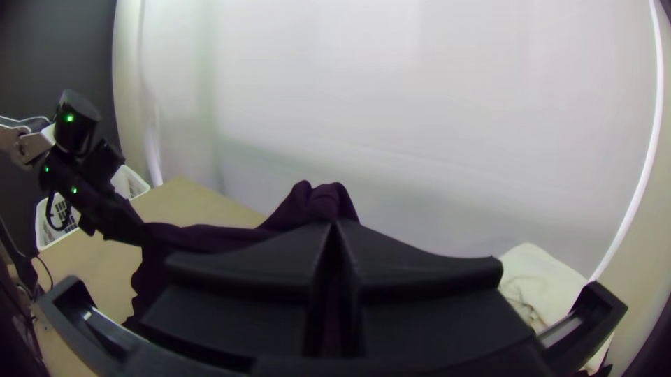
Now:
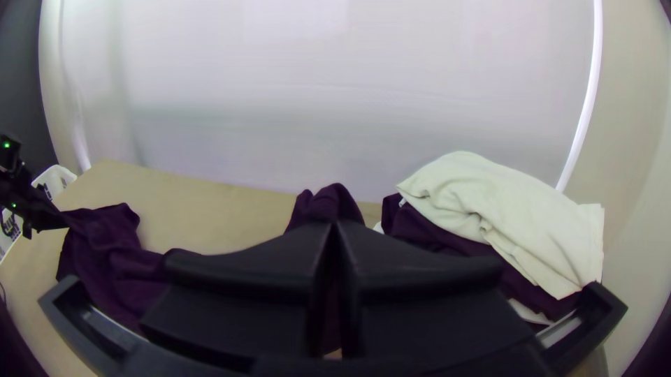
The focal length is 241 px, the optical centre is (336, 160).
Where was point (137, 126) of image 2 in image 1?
[223, 157]
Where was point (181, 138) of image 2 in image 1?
[271, 182]
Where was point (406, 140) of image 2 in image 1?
[483, 222]
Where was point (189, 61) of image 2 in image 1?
[291, 114]
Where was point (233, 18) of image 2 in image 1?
[342, 85]
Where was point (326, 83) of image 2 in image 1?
[424, 165]
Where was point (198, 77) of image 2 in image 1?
[299, 132]
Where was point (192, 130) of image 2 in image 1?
[285, 178]
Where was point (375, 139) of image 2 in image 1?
[457, 219]
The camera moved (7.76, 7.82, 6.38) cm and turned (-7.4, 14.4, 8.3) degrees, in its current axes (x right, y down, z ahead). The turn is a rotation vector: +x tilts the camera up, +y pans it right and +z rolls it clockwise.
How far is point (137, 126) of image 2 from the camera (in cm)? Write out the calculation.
Same point in image 1: (223, 157)
Lens distortion: too large to triangulate
Depth by eye: about 57.0 cm
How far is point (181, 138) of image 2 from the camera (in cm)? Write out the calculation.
Same point in image 1: (271, 182)
Lens distortion: too large to triangulate
Depth by eye: about 56.1 cm
